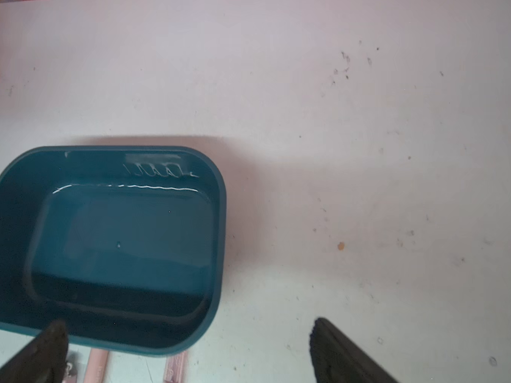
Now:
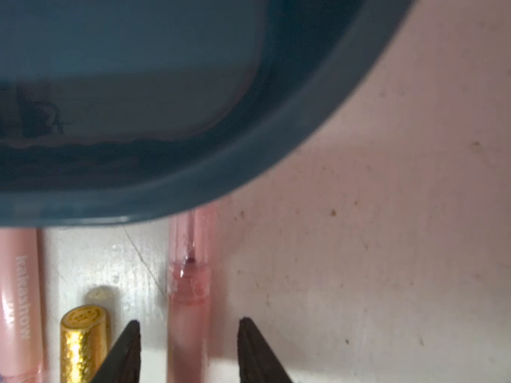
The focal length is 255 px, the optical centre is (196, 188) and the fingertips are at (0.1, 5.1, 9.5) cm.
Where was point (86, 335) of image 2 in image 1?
out of view
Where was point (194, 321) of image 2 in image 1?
out of view
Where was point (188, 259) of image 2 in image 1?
[171, 380]
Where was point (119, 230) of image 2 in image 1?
[143, 360]
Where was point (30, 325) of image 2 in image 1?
out of view
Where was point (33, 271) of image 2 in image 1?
[101, 376]
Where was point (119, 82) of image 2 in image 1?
[153, 294]
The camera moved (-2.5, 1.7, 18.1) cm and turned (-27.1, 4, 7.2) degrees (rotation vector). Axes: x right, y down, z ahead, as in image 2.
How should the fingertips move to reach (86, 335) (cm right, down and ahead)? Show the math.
In image 1: out of view, so can't triangulate
Estimated depth: about 10.4 cm
Right of the camera: about -4.5 cm
Down from the camera: about 5.6 cm
Offset = (right, down, depth) - fingertips = (-4.5, 5.6, 10.4) - (0.1, 5.1, 9.5) = (-4.6, 0.5, 0.9) cm
Would closing now pinch that exact spot? maybe
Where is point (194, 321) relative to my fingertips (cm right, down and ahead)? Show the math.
In image 1: out of view, so can't triangulate
Estimated depth: about 10.4 cm
Right of the camera: about -0.1 cm
Down from the camera: about 5.1 cm
Offset = (right, down, depth) - fingertips = (-0.1, 5.1, 10.4) - (0.1, 5.1, 9.5) = (-0.2, 0.0, 0.9) cm
Would closing now pinch that exact spot? maybe
